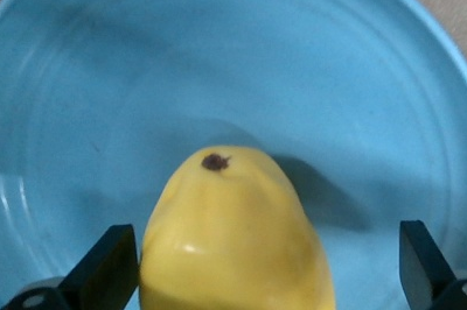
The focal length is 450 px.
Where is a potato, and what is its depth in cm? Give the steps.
Location: (237, 268)
Endpoints: (141, 256), (326, 256)
Size in pixels = 326 - 141 = 185 px
Physical size: about 5.8 cm
Distance from the camera = focal length * physical size / size in pixels = 450 * 5.8 / 185 = 14.1 cm
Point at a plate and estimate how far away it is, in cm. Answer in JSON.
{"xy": [364, 83], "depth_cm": 15.5}
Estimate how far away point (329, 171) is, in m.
0.163
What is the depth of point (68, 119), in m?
0.170
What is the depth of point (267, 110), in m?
0.162
